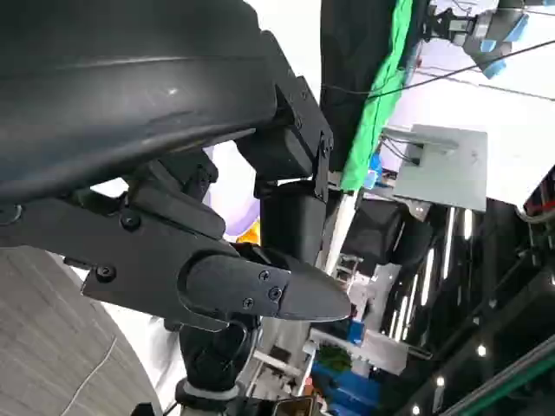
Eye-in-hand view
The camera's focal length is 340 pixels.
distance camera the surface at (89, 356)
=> 140.0 cm
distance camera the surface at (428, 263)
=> 560.5 cm
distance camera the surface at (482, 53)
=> 126.7 cm
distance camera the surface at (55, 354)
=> 121.3 cm
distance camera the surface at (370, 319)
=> 580.8 cm
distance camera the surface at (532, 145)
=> 206.3 cm
